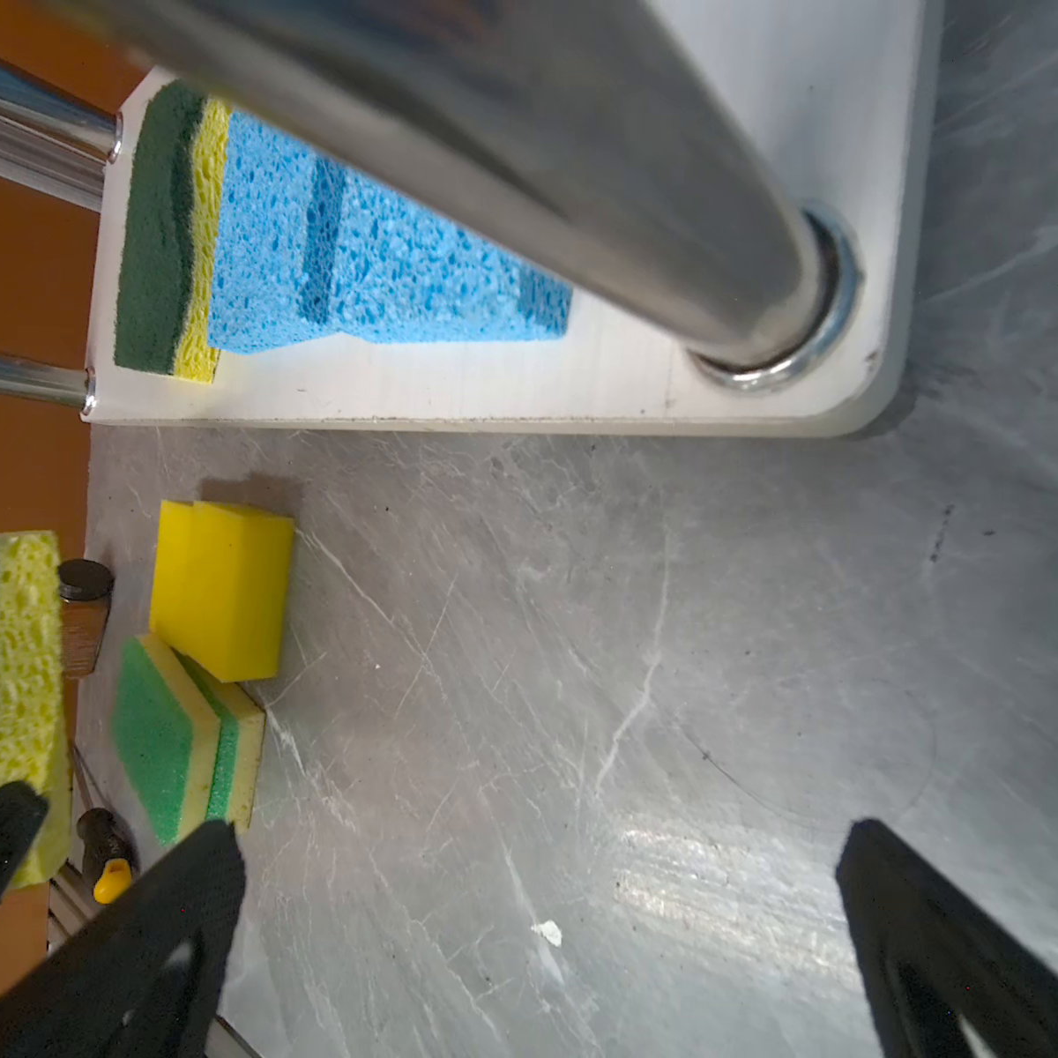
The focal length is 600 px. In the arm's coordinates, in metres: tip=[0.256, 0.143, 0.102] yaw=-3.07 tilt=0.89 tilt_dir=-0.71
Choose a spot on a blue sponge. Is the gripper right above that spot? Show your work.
Blue sponge: at (341, 240)
Where the gripper would land: (760, 740)
Error right in the picture ≈ -0.079 m
Error up in the picture ≈ 0.128 m
Picture right, in the arm's axes = (cos(yaw), sin(yaw)) = (cos(-3.07), sin(-3.07)) = (-0.997, -0.072)
Picture up, in the arm's axes = (-sin(yaw), cos(yaw)) = (0.072, -0.997)
Move = error right · picture right + error up · picture up = -0.079 · (-0.997, -0.072) + 0.128 · (0.072, -0.997) = (0.088, -0.122) m
New position = tip + move = (0.256, 0.143) + (0.088, -0.122) = (0.344, 0.021) m
Distance to move = √(0.088² + (-0.122)²) = 0.150 m
Lined up (within 0.02 m)? 0.150 ≥ 0.02, so no
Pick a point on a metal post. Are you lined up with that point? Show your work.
Metal post: at (535, 115)
Where the gripper would land: (760, 740)
Error right in the picture ≈ 0.034 m (as if seen from straight overhead; perspective puts the point's pixel left of the landing spot)
Error up in the picture ≈ 0.077 m
Picture right, in the arm's axes = (cos(yaw), sin(yaw)) = (cos(-3.07), sin(-3.07)) = (-0.997, -0.072)
Picture up, in the arm's axes = (-sin(yaw), cos(yaw)) = (0.072, -0.997)
Move = error right · picture right + error up · picture up = 0.034 · (-0.997, -0.072) + 0.077 · (0.072, -0.997) = (-0.028, -0.079) m
New position = tip + move = (0.256, 0.143) + (-0.028, -0.079) = (0.228, 0.064) m
Distance to move = √((-0.028)² + (-0.079)²) = 0.084 m
Lined up (within 0.02 m)? 0.084 ≥ 0.02, so no
